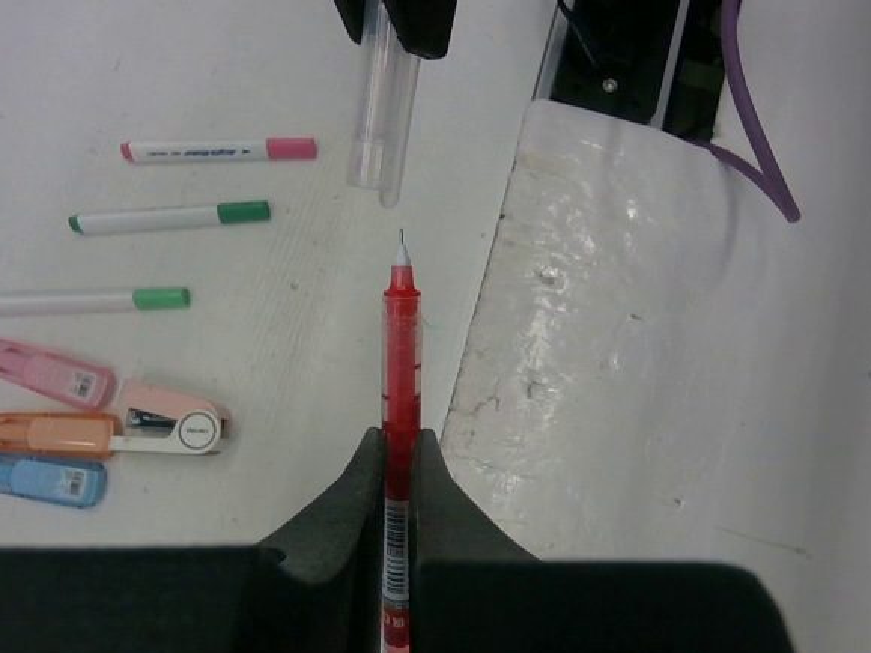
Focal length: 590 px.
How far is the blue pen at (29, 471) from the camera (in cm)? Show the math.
True size ≈ 2.4 cm
Endpoints: (26, 497), (31, 456)
Size in pixels = √((31 − 26)² + (497 − 456)²) = 41 px
Distance = focal length × true size ÷ size in pixels = 590 × 2.4 ÷ 41 = 34.5 cm
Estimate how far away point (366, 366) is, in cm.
36.3
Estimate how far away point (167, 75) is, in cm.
38.5
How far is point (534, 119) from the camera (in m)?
0.387
